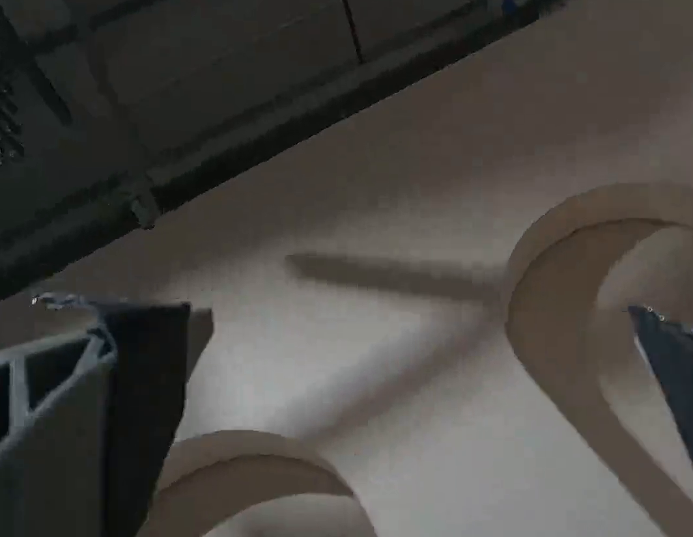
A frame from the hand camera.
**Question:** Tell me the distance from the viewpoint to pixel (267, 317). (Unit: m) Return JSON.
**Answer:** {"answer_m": 1.857}

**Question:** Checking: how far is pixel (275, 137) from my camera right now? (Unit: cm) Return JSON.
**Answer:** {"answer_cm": 230.6}

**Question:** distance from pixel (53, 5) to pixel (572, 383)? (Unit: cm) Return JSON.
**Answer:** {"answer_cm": 316.3}

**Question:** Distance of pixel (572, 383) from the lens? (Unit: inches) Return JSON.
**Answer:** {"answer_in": 67.5}

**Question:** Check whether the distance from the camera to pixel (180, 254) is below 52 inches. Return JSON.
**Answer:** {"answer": false}

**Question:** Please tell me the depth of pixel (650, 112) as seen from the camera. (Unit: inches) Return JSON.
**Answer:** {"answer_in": 76.0}

